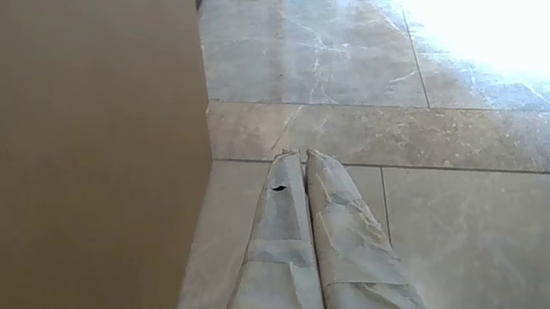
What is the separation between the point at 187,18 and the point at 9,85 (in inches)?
22.64

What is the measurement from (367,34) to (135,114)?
1199 mm

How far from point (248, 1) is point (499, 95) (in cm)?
101.0

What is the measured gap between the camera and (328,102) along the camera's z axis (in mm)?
1337

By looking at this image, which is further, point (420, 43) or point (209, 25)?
point (209, 25)

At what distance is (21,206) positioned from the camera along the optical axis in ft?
1.19

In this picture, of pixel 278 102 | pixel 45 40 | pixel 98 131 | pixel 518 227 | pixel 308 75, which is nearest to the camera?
pixel 45 40

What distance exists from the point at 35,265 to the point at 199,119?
647 millimetres

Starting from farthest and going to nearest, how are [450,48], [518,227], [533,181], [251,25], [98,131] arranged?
[251,25], [450,48], [533,181], [518,227], [98,131]

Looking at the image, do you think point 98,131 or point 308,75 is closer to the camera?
point 98,131

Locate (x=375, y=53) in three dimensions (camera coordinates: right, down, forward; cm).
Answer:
(32.2, -32.5, 154.1)

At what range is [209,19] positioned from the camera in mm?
1758

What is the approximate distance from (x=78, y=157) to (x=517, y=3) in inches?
73.25

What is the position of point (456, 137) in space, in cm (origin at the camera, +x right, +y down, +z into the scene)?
(46.3, -4.3, 120.6)

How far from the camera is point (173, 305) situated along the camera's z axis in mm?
803

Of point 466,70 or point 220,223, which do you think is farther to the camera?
point 466,70

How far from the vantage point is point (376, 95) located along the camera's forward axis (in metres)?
1.36

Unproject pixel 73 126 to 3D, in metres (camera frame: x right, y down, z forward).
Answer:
(-0.198, -0.027, 0.449)

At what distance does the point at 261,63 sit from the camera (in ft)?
4.93

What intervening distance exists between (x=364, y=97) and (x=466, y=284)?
644mm

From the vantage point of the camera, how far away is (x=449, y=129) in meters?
1.23

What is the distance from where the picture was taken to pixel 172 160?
0.80 meters

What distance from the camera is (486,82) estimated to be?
1404 millimetres
